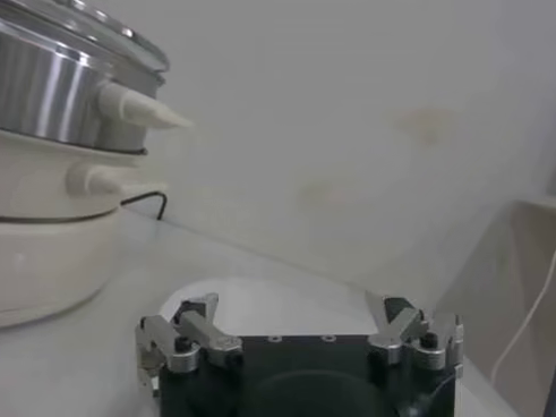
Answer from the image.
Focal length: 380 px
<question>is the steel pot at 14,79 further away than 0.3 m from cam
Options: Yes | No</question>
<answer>No</answer>
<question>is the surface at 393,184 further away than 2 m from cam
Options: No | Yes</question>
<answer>No</answer>
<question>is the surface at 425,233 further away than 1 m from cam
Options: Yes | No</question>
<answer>No</answer>
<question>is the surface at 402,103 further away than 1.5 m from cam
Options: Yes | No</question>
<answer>No</answer>
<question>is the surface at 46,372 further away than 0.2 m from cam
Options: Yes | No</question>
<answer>Yes</answer>
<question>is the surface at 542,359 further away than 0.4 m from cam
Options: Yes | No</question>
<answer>Yes</answer>
